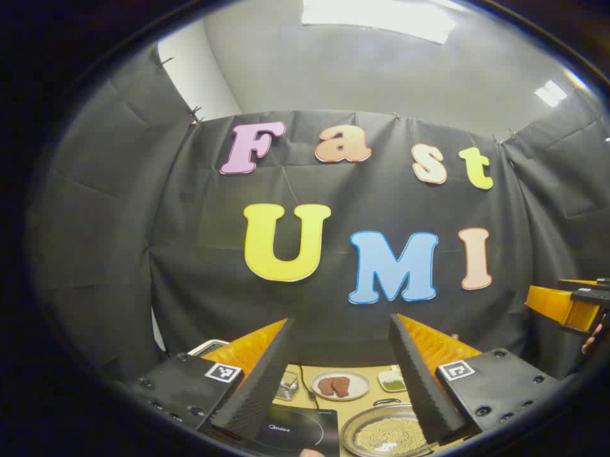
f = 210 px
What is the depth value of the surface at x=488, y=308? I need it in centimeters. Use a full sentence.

Relative to the camera, the surface at x=488, y=308 sits at a depth of 60.7 cm.

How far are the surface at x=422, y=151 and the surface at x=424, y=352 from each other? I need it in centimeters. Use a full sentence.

Going straight from the surface at x=422, y=151 to the surface at x=424, y=352 covers 105.0 cm.

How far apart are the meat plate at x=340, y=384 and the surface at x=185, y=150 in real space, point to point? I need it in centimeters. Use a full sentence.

The Euclidean distance from the meat plate at x=340, y=384 to the surface at x=185, y=150 measures 145.6 cm.

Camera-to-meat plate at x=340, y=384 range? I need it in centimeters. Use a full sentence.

The meat plate at x=340, y=384 appears at a camera distance of 52.5 cm.

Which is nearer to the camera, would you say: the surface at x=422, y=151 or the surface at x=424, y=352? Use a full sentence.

The nearer to the camera, of the surface at x=422, y=151 and the surface at x=424, y=352, is the surface at x=424, y=352.

